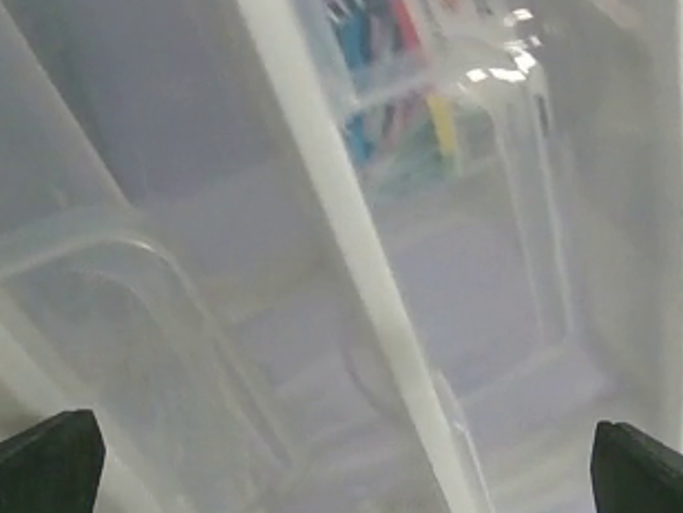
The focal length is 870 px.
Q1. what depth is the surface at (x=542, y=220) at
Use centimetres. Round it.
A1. 19 centimeters

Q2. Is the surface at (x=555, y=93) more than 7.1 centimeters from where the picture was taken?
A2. Yes

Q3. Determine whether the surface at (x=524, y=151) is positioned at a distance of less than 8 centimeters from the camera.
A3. No

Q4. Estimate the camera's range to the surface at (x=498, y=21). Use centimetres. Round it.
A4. 16 centimeters

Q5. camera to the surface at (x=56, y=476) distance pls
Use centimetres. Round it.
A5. 13 centimeters

